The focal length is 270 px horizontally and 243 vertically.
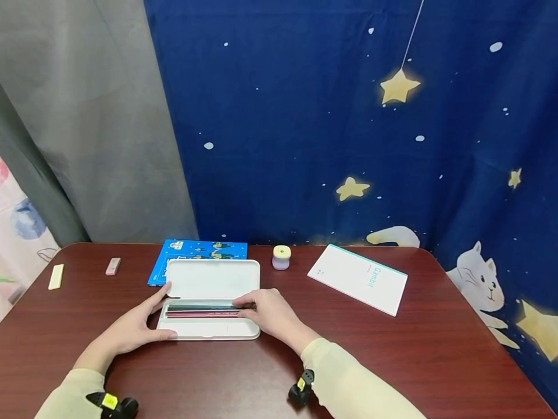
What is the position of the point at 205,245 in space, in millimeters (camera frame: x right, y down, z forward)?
(-194, 107, 716)

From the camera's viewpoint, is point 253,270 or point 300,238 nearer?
point 253,270

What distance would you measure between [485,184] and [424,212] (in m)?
0.15

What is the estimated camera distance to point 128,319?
1.546ft

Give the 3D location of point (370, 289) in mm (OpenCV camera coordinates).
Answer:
(211, 205, 655)

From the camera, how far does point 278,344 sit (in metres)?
0.53

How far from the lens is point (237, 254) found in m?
0.70

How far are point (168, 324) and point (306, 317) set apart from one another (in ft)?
0.93

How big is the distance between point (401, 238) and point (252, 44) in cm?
63.6

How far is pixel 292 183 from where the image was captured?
24.23 inches

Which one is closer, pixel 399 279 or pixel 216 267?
pixel 216 267

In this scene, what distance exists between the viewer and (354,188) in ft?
2.14

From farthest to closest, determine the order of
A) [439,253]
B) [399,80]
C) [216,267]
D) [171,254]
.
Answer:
[439,253]
[171,254]
[216,267]
[399,80]

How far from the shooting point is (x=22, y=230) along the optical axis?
56.2cm

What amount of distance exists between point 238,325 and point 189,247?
0.876ft

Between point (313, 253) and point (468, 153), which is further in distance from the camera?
point (313, 253)

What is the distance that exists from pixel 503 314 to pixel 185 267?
2.110ft

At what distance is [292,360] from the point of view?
1.675 feet

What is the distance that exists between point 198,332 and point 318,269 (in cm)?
32.0

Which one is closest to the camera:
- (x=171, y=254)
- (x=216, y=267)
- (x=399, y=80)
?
(x=399, y=80)

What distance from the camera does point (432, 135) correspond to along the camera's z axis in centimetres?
58.9

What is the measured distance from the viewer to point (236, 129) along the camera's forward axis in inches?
20.78

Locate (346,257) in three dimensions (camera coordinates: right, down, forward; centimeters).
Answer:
(17.3, 14.0, 73.1)
